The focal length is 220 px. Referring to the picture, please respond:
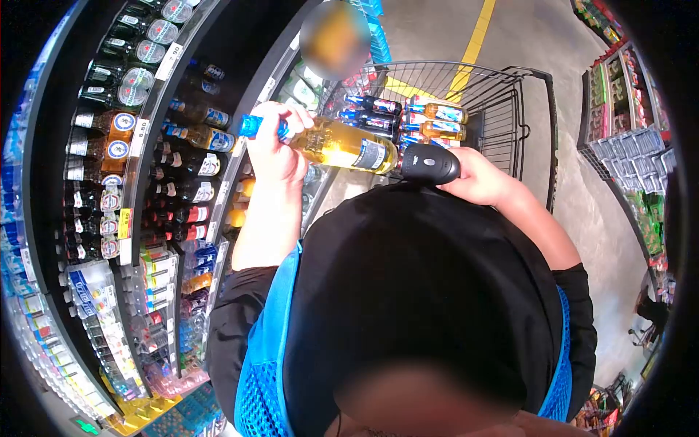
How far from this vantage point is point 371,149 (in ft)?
1.13

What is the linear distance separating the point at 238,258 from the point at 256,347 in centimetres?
20.8

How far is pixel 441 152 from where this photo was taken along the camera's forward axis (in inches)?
11.50

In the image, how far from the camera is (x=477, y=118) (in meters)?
0.68

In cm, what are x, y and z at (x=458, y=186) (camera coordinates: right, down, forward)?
(17.8, -5.6, 30.2)

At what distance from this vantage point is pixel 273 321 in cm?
20.9

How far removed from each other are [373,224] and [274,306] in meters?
0.16

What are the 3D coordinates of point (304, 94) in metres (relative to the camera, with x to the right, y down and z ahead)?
(-0.154, -0.556, 0.836)

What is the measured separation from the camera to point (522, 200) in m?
0.26

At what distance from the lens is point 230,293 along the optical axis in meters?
0.28

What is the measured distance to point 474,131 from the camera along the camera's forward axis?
70.8 cm

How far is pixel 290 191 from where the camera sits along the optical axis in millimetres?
320

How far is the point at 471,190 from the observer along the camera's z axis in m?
0.29

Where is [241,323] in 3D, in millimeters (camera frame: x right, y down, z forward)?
(-111, 112, 216)

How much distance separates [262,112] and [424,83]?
1.83 meters
